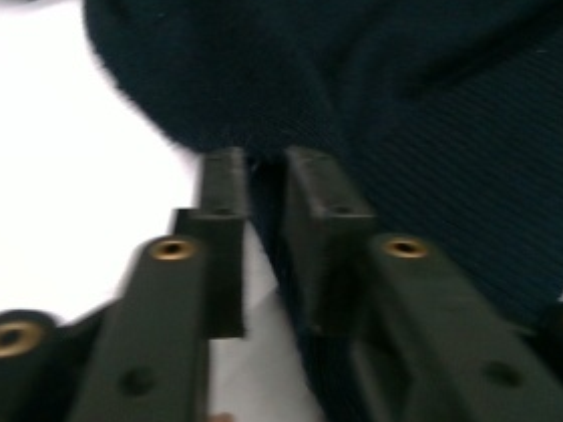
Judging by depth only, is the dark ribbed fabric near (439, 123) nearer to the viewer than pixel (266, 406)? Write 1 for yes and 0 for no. 0
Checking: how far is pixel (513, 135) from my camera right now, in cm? Pixel (513, 135) appears at a camera distance of 14.9 cm.
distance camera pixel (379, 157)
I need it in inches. The range from the camera to pixel (379, 157) is 5.6 in.
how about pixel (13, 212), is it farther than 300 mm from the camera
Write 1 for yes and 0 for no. 0
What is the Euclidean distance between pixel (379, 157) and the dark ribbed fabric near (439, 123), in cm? The segment joining pixel (379, 157) and the dark ribbed fabric near (439, 123) has a length of 2.7 cm.
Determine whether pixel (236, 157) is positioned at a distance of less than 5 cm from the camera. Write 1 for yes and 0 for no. 0
